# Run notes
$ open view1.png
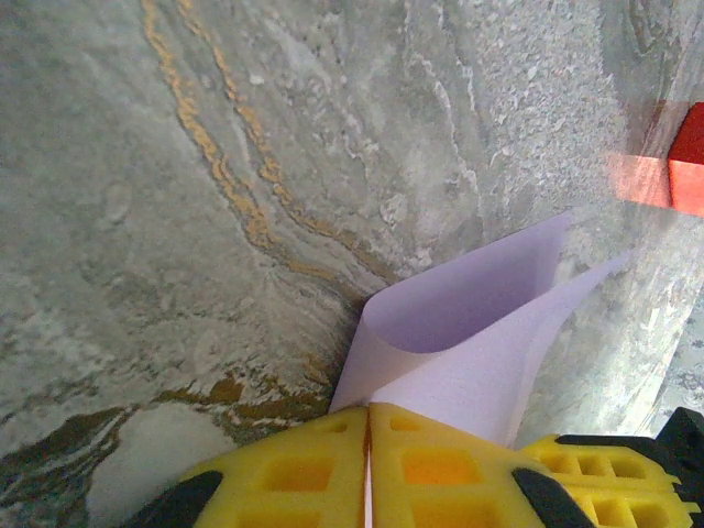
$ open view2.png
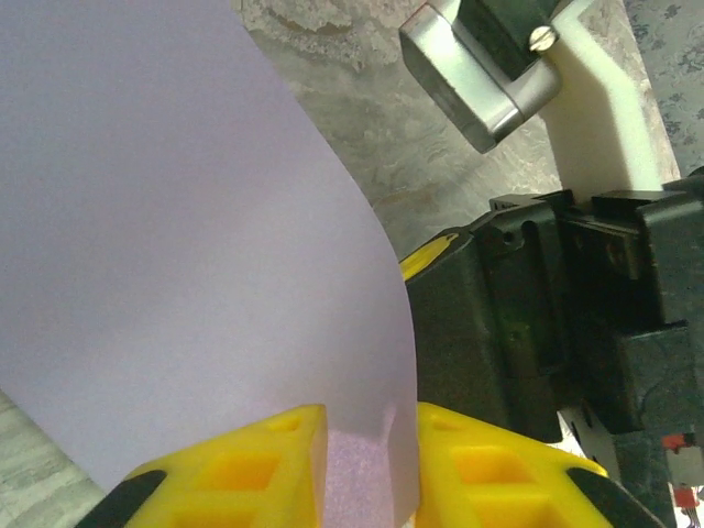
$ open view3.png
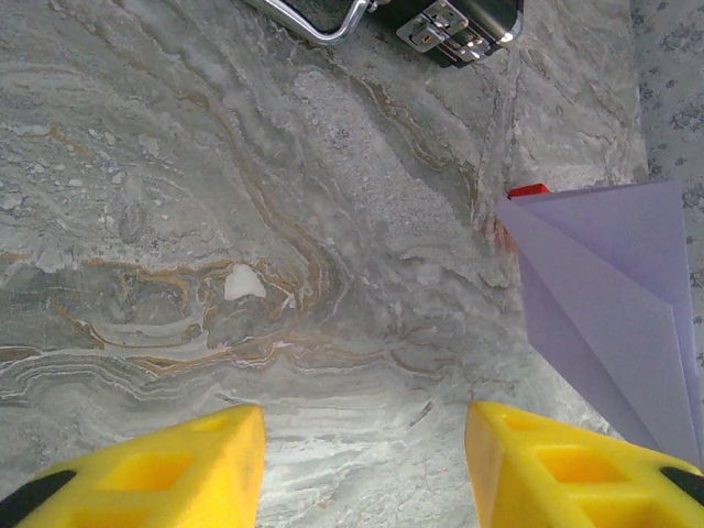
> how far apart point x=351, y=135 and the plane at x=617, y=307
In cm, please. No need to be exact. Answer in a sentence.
The vector from point x=351, y=135 to the plane at x=617, y=307 has a length of 18cm.
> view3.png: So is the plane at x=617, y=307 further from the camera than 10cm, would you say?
yes
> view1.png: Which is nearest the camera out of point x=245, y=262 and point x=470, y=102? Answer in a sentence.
Between point x=245, y=262 and point x=470, y=102, the one that comes first in depth is point x=245, y=262.
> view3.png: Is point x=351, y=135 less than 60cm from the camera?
yes
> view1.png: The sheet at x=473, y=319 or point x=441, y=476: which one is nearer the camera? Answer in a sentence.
Measured from the camera, the closer of the sheet at x=473, y=319 and point x=441, y=476 is point x=441, y=476.
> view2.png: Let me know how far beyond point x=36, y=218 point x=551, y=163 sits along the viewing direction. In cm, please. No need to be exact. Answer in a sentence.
Point x=551, y=163 sits deeper in the scene than point x=36, y=218, by 17cm.
